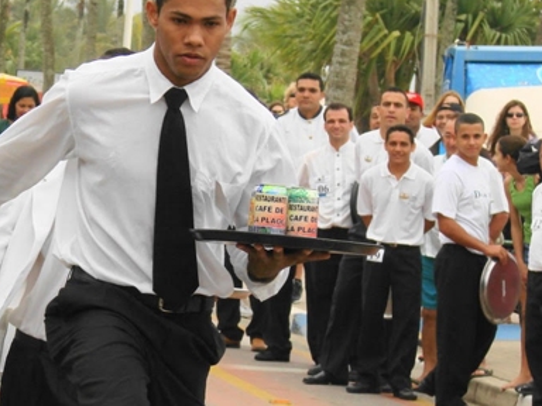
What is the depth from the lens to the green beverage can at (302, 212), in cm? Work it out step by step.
Edge pixels: (303, 187), (302, 237)
True span parallel to the image plane ≈ 13.3 cm
Span in the image = sqrt((303 - 302)^2 + (237 - 187)^2) = 50 px
Focal length ≈ 1570 px
Depth = focal length * true span / span in the image = 1570 * 13.3 / 50 = 417.6 cm
